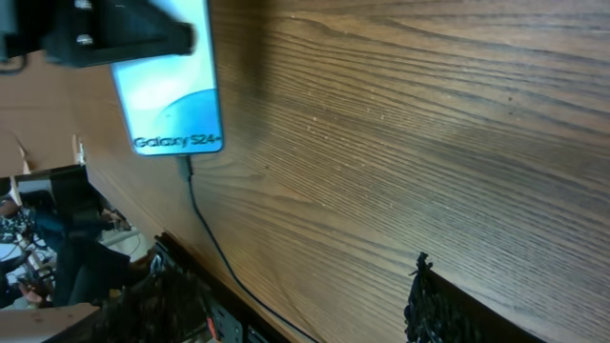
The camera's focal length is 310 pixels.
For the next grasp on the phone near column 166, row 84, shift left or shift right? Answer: Left, I think.
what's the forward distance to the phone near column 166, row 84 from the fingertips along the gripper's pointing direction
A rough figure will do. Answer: 17 centimetres along the approach axis.
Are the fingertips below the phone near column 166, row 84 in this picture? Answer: Yes.
